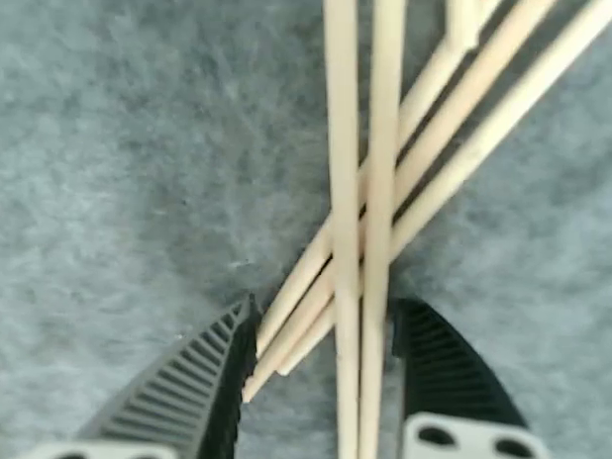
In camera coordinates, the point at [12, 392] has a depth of 6 inches.
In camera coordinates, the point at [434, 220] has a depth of 4 inches.
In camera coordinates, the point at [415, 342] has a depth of 4 inches.
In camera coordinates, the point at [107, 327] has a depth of 6 inches.
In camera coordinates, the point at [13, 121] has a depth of 4 inches.
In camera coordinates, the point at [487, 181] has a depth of 4 inches.
